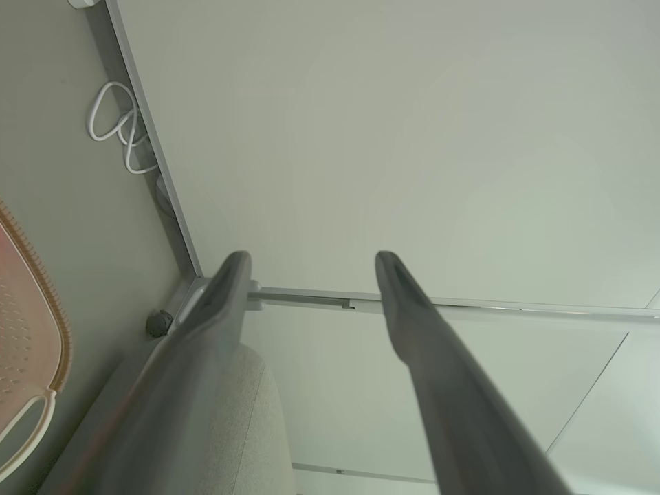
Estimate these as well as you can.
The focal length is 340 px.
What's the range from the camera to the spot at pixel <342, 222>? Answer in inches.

approx. 30.8 inches

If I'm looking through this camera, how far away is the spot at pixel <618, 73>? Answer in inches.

approx. 21.1 inches

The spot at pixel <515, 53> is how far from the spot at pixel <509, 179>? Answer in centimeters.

approx. 23.2 centimeters

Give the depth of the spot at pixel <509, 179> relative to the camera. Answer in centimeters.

approx. 67.3 centimeters

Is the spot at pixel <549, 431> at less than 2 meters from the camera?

yes

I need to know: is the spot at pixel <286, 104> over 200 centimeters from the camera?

no

